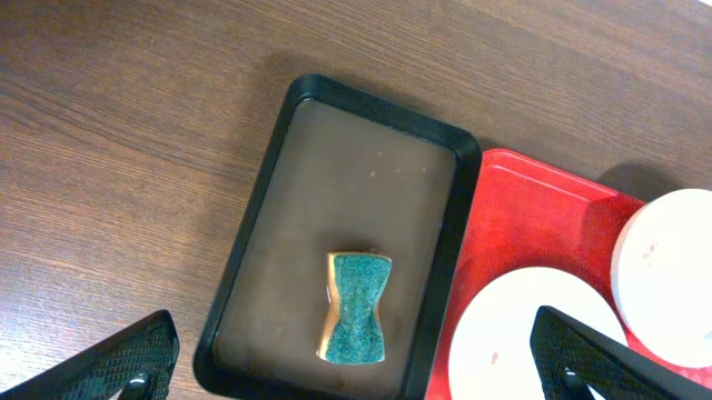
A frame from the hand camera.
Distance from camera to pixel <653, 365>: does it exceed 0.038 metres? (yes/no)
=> yes
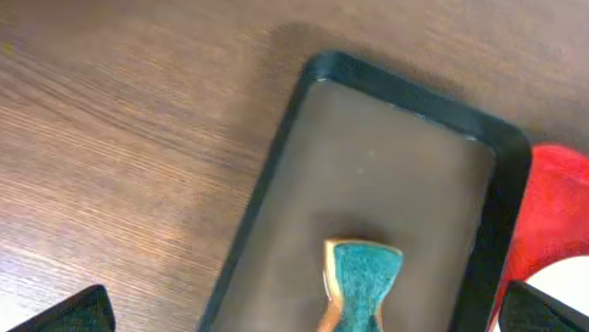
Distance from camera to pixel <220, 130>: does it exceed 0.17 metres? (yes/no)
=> yes
